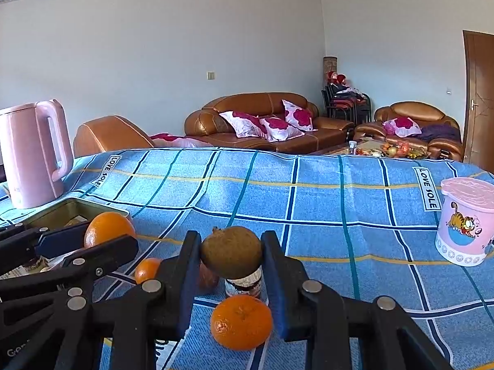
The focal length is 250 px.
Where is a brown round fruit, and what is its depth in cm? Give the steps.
Location: (231, 252)
Edge pixels: (200, 253), (261, 253)
Size in pixels = 261 - 200 = 61 px
Physical size ~ 2.7 cm
Depth = focal length * physical size / size in pixels = 250 * 2.7 / 61 = 11.1 cm
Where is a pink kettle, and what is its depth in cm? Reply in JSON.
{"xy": [33, 174], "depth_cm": 40.3}
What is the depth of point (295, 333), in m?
0.064
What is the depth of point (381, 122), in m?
3.060
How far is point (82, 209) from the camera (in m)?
0.342
